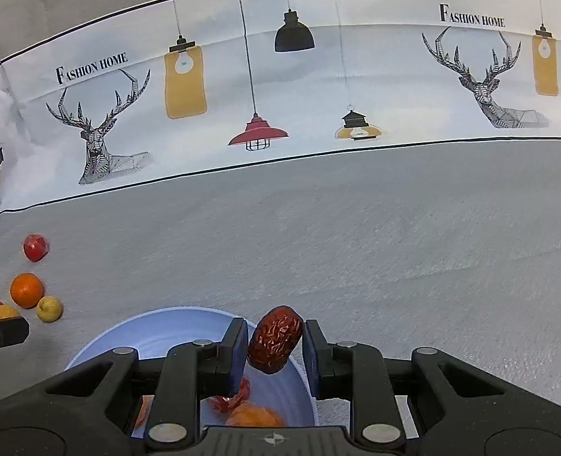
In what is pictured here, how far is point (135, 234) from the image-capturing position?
386 mm

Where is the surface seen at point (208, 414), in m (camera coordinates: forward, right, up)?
(0.226, -0.050, -0.129)

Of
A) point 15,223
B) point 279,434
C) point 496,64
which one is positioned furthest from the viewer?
point 496,64

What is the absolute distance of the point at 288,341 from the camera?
138 mm

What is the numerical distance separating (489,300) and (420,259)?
7.4 cm

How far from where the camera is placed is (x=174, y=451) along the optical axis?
51 mm

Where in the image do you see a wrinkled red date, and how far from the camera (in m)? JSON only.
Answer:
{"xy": [275, 338], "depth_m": 0.137}

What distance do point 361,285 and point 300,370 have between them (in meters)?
0.104

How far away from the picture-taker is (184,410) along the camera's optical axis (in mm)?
63

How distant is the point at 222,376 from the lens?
91mm

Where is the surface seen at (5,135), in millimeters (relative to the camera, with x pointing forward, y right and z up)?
(484, -478, 167)

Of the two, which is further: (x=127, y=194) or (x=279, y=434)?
(x=127, y=194)

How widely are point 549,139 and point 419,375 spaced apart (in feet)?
1.807

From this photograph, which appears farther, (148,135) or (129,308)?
(148,135)

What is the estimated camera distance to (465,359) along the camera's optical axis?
0.751ft

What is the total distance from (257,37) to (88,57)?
10.87 inches

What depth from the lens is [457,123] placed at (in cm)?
47.4

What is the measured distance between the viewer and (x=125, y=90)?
1.686 feet
